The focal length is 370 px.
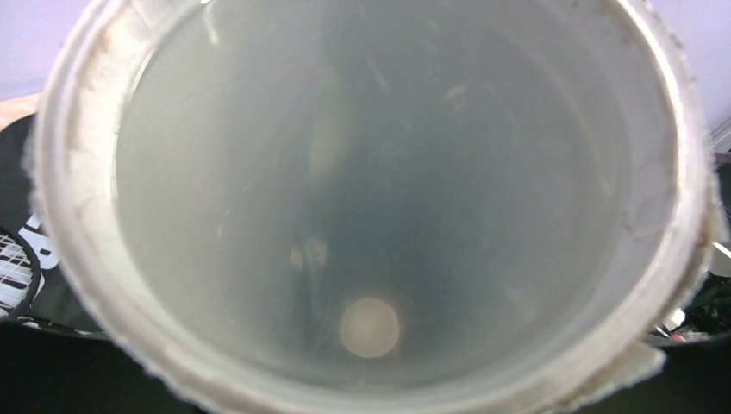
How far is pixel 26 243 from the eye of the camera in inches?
14.78

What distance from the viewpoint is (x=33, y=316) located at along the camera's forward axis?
33.5 cm

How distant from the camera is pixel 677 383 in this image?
30 millimetres

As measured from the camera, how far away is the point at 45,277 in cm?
36.9

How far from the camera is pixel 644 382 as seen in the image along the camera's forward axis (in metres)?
0.031

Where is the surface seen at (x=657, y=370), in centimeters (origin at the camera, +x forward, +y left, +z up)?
(3.2, -2.4, -1.4)

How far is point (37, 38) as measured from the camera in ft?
1.754

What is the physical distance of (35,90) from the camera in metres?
0.576

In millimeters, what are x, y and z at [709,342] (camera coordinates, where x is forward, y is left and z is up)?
(33, -30, -12)

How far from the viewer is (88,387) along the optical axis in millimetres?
30

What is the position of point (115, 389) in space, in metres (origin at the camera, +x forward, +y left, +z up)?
(0.030, 0.021, -0.015)

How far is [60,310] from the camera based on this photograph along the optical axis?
14.07 inches
